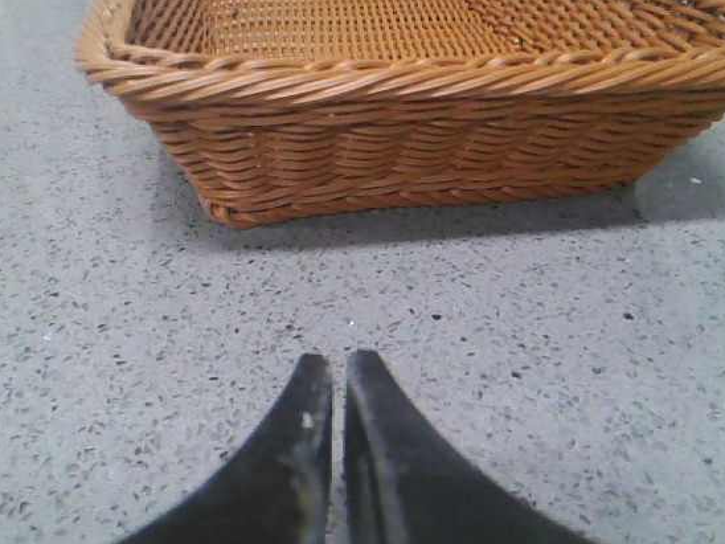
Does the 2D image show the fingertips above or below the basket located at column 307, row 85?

In the 2D image, the fingertips are below the basket located at column 307, row 85.

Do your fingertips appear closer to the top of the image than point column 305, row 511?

Yes.

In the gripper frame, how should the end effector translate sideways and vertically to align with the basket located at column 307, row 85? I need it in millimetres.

The sideways and vertical offset from the gripper's axis to the basket located at column 307, row 85 is 6 mm to the left and 50 mm up.

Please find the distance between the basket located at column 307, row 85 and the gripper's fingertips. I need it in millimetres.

The straight-line distance between the gripper tips and the basket located at column 307, row 85 is 100 mm.

